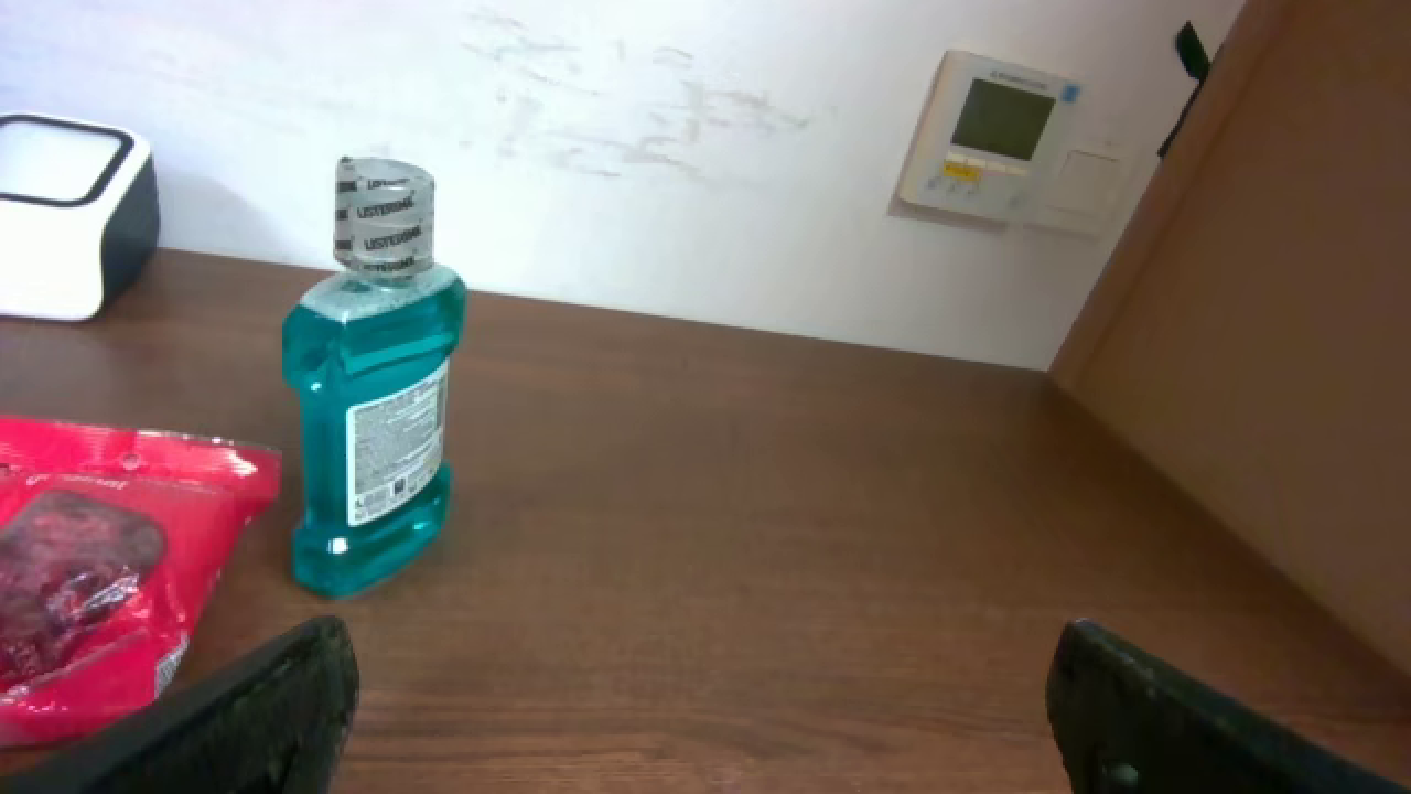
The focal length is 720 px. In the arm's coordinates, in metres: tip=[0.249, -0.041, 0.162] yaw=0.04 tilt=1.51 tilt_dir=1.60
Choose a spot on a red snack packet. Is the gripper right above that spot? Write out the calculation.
Red snack packet: at (128, 503)
Going straight down, the gripper lands: below the image
Gap right in the image ≈ -0.193 m
Gap up in the image ≈ 0.148 m
Image right, in the arm's axes = (cos(yaw), sin(yaw)) = (cos(0.04), sin(0.04)) = (0.999, 0.040)
Image up, in the arm's axes = (-sin(yaw), cos(yaw)) = (-0.040, 0.999)
Move = gap right * image right + gap up * image up = -0.193 * (0.999, 0.040) + 0.148 * (-0.040, 0.999) = (-0.199, 0.140) m
Goal = tip + move = (0.249, -0.041) + (-0.199, 0.140) = (0.050, 0.099) m
Distance to move = sqrt((-0.199)^2 + 0.140^2) = 0.243 m
Lined up (within 0.02 m)? 0.243 >= 0.02, so no
